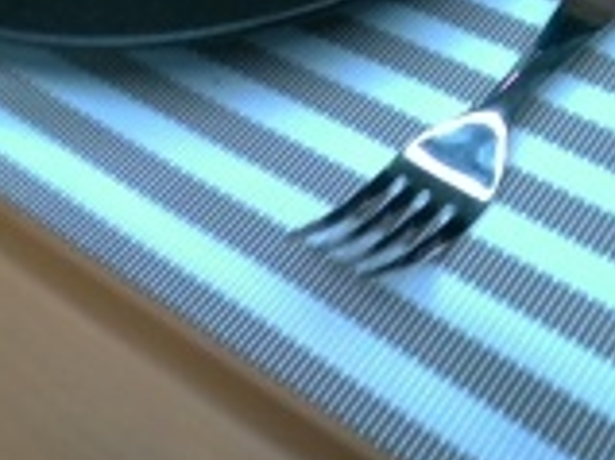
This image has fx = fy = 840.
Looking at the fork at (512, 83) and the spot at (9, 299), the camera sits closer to the spot at (9, 299).
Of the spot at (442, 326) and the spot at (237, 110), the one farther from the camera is the spot at (237, 110).
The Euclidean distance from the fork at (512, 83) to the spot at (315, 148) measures 51 mm.
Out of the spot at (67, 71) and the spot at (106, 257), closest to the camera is the spot at (106, 257).
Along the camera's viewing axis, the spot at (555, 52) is 223 mm out.
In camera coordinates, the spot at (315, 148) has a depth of 209 mm.
